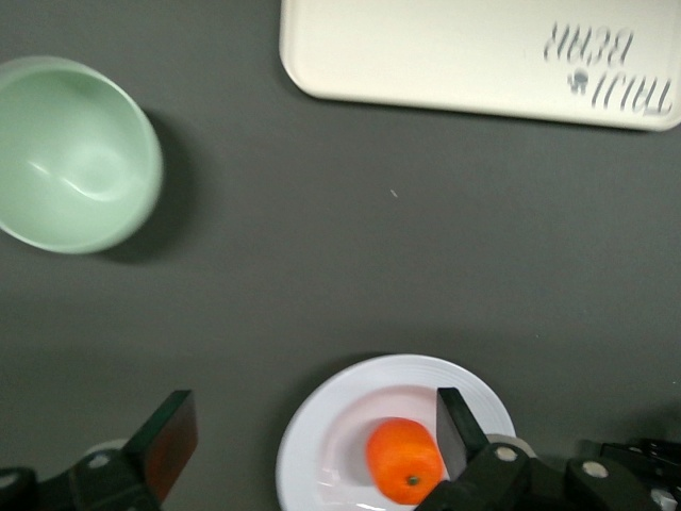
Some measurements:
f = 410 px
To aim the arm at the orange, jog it 6.2cm to the right and 12.4cm down.
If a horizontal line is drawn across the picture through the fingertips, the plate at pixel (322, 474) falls below it.
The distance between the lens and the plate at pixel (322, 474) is 38.2cm.
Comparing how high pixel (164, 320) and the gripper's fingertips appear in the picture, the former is higher.
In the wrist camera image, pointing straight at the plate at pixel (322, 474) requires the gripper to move down.
